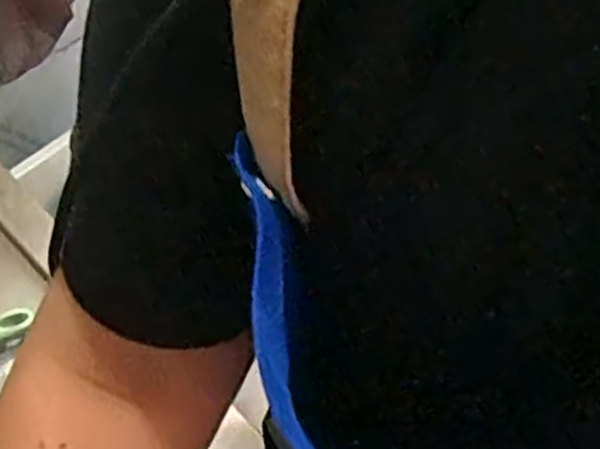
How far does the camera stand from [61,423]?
36.5 cm

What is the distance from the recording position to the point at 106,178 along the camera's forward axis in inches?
13.88

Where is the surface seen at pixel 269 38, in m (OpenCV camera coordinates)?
(-0.009, -0.052, 0.225)

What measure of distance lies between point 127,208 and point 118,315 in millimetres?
50

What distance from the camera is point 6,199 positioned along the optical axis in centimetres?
82.5

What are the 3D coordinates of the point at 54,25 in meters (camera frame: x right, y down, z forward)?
(-0.359, -0.288, 1.127)

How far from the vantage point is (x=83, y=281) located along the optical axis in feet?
1.189

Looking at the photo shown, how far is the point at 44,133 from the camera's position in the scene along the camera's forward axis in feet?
4.357

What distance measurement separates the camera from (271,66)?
23.0 cm

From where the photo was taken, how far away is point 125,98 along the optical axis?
34.1cm

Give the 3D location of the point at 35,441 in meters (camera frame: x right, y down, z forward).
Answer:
(-0.120, 0.097, 0.362)

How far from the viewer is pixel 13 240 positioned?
0.814m

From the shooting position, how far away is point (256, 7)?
0.224 metres
